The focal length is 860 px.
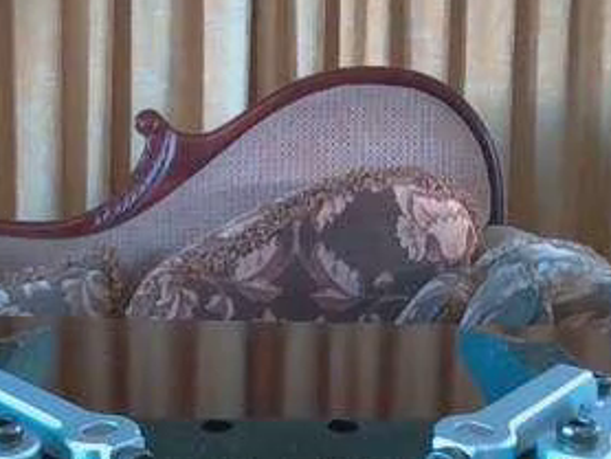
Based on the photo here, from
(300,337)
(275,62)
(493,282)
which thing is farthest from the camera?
(275,62)

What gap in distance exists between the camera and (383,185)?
5.778ft

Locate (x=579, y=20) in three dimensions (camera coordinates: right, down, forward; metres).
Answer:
(0.808, -0.623, 2.591)

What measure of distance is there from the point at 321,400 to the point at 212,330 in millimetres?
181

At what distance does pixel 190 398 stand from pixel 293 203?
3.748 feet

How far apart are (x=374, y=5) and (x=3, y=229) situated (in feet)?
4.14

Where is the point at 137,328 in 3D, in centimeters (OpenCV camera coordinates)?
(-15.3, 8.9, 78.4)

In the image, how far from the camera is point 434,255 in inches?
68.48

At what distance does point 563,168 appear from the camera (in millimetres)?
2653

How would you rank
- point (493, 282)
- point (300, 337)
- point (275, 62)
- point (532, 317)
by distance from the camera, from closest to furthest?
point (300, 337), point (532, 317), point (493, 282), point (275, 62)

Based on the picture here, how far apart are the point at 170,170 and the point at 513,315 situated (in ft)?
3.37

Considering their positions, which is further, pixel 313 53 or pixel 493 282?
pixel 313 53

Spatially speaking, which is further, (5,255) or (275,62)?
(275,62)

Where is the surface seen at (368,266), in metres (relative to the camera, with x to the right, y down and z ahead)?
(0.121, 0.070, 1.737)

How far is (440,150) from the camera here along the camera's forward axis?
77.31 inches

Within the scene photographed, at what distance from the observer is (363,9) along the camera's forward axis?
252.5 cm

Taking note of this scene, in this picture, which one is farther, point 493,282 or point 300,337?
point 493,282

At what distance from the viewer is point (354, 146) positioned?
76.24 inches

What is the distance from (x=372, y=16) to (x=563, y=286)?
4.279 feet

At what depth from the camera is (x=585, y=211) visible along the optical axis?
2.68 meters

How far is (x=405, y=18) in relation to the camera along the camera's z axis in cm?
254.1

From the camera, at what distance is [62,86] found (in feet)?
7.97

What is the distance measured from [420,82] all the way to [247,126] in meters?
0.41
